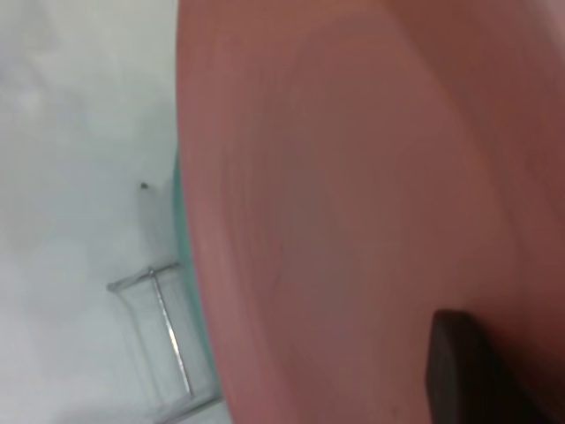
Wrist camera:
Q1. Please tell me the depth of pixel 181,314 as seen from the camera. No need to be exact.
A1. 34 cm.

Q2. Report the point-to-point distance between pixel 66,396 and pixel 91,338. No need to be exact.
A2. 3 cm.

Q3. If I drew a straight line from pixel 168,353 to pixel 459,406, how long would it be? No need to be exact.
A3. 27 cm.

Q4. Need depth of pixel 168,353 from the camera. No need to be exact.
A4. 33 cm.

Q5. Is pixel 24,208 in front of pixel 459,406, as seen from the camera?
A5. Nope.

Q6. How far off is pixel 91,338 from whoever took this picture? No need to be exact.
A6. 32 cm.

Q7. Tell me how far it is between pixel 24,208 and pixel 137,271. No need to be exact.
A7. 8 cm.

